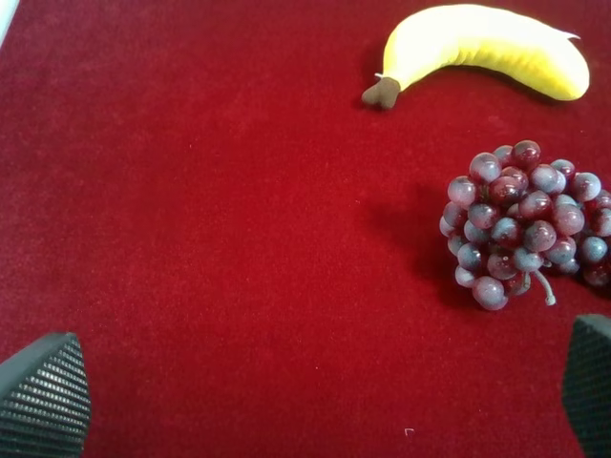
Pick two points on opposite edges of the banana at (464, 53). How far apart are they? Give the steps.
Actual size ≈ 15.5 cm
Endpoints: (383, 57), (578, 49)
Apparent size = √((578 - 383)² + (57 - 49)²) = 195 px
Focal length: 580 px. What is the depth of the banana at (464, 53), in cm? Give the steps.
Depth = focal length × actual size / apparent size = 580 × 15.5 / 195 = 46.1 cm
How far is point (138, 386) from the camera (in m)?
0.36
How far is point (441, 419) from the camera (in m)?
0.35
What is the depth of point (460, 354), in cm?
37.1
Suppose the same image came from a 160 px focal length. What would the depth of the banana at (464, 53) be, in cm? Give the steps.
Depth = focal length × actual size / apparent size = 160 × 15.5 / 195 = 12.7 cm
